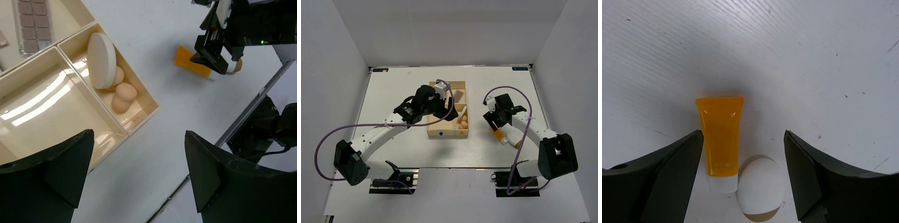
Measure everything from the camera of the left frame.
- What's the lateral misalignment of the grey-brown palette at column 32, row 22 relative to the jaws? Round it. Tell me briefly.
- Best guess: 18 cm left.
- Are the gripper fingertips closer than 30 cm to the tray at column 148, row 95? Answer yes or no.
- Yes
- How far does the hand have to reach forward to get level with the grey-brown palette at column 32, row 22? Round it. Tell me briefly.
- About 21 cm.
